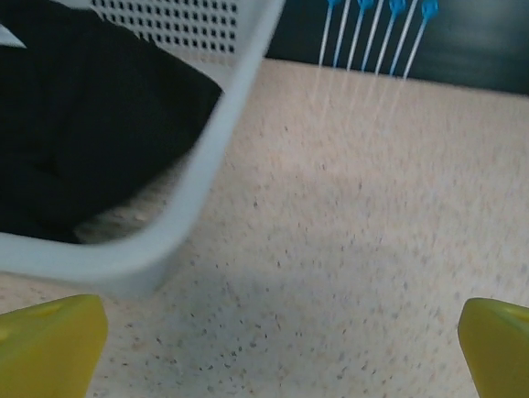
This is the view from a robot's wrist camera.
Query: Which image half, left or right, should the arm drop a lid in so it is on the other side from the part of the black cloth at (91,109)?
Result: Right.
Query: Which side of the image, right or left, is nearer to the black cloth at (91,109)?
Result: Left.
